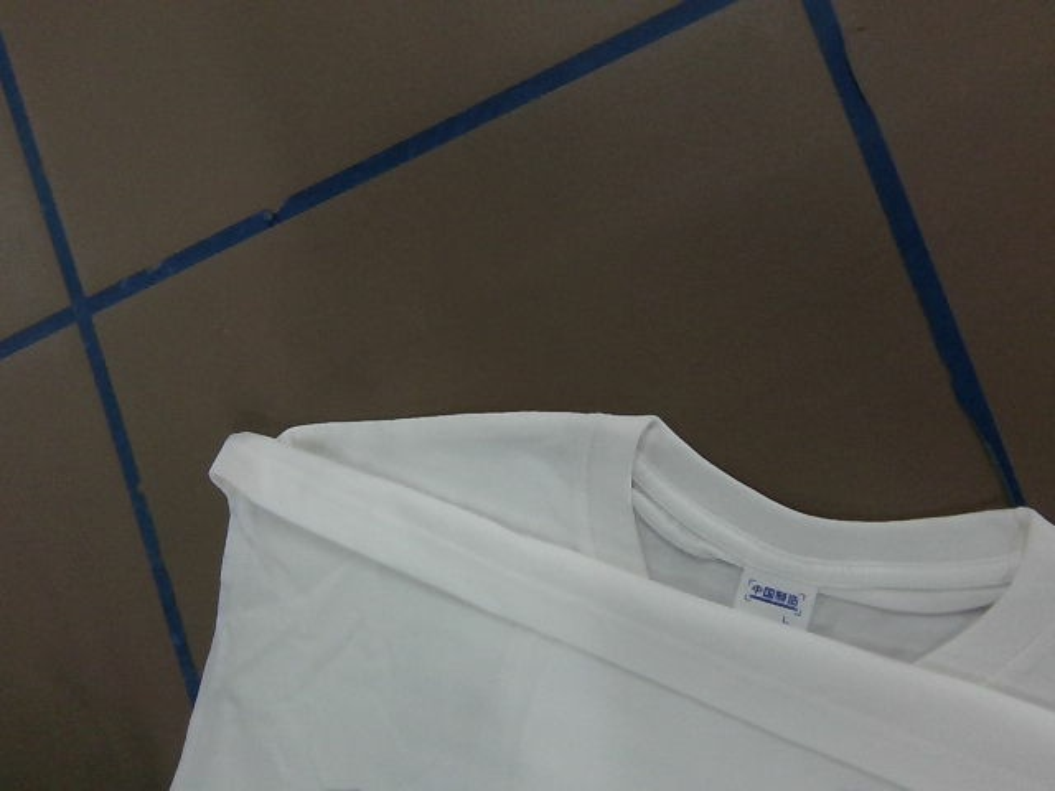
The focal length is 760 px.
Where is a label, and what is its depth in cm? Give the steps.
Location: (782, 600)
Edges: (769, 618), (782, 577)
Apparent size = √((782 − 769)² + (618 − 577)²) = 43 px
Real size ≈ 1.8 cm
Depth = focal length × real size / apparent size = 760 × 1.8 / 43 = 31.8 cm
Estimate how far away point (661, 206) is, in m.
0.328
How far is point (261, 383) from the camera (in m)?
0.379
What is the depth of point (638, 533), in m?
0.333
